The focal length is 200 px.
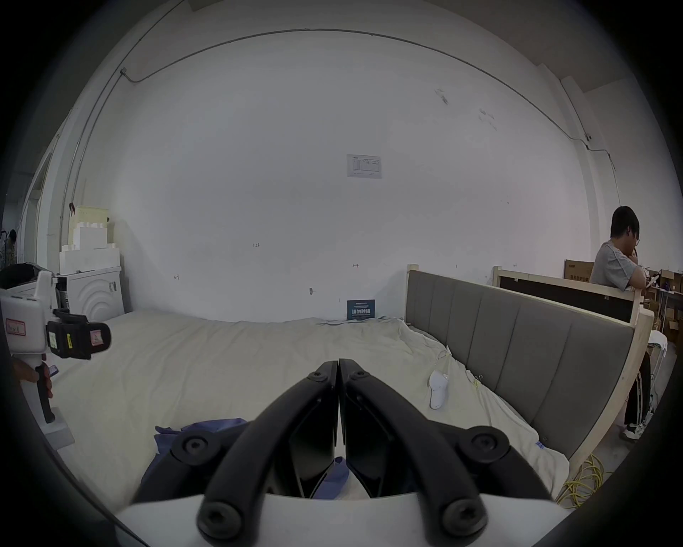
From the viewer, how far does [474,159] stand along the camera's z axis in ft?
4.054

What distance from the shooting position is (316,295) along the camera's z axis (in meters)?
1.235

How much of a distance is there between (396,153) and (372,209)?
45.4 cm

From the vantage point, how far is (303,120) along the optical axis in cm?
110.2

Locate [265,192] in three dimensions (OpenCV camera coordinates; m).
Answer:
(-0.475, -0.508, 1.140)

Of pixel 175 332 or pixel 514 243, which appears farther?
pixel 514 243

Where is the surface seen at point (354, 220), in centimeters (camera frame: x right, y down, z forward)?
(7.8, -32.8, 121.3)

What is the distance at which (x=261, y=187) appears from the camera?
113.3 cm

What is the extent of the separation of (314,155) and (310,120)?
282 mm

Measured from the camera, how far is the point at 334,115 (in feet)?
3.659

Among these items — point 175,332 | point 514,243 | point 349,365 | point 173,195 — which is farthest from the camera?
point 514,243

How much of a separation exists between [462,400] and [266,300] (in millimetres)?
1140

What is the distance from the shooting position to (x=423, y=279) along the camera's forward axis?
0.973m

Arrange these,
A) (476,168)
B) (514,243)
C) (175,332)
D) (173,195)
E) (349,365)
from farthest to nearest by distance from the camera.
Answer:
(514,243) > (476,168) > (173,195) > (175,332) > (349,365)

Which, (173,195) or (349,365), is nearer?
(349,365)

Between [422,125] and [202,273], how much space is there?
1.895m

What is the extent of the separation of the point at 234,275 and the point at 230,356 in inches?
24.56

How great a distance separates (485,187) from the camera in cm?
126.9

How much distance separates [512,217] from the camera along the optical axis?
52.16 inches

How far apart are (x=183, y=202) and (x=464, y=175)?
2078 mm

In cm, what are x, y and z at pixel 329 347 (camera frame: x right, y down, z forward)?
(-5.2, 31.4, 82.4)

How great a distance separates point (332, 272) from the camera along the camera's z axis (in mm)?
1233

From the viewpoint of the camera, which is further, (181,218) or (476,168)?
(476,168)
